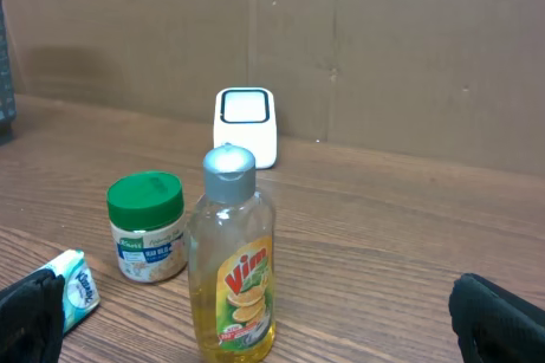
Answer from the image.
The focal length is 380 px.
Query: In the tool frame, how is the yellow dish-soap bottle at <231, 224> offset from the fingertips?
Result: It's 2.3 cm to the left, 6.3 cm down and 11.7 cm forward.
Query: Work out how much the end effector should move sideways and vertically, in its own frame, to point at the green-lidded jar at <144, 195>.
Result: The alignment correction needed for the green-lidded jar at <144, 195> in gripper coordinates is 10.9 cm to the left and 10.3 cm down.
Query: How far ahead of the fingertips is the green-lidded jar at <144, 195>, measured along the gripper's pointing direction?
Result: Approximately 21.5 cm.
